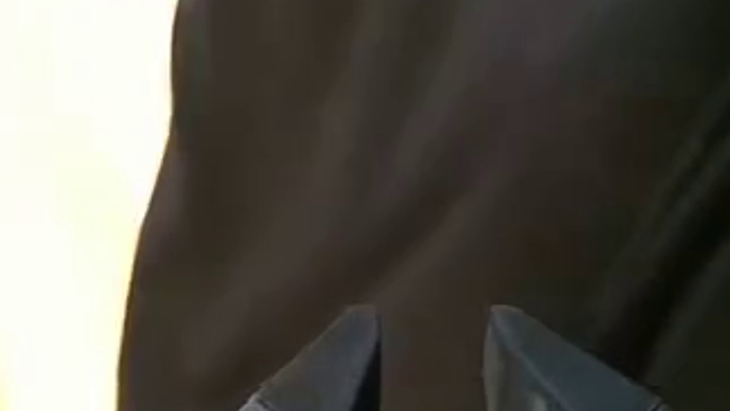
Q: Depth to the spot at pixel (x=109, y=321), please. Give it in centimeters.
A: 22.3 centimeters
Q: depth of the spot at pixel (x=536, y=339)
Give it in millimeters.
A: 95 millimeters
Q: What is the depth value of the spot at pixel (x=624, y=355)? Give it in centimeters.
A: 12.9 centimeters
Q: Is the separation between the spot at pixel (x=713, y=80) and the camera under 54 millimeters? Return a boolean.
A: false
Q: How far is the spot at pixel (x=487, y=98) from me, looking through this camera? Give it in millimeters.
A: 133 millimeters
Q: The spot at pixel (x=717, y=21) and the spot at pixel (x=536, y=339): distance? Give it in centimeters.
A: 5.8 centimeters
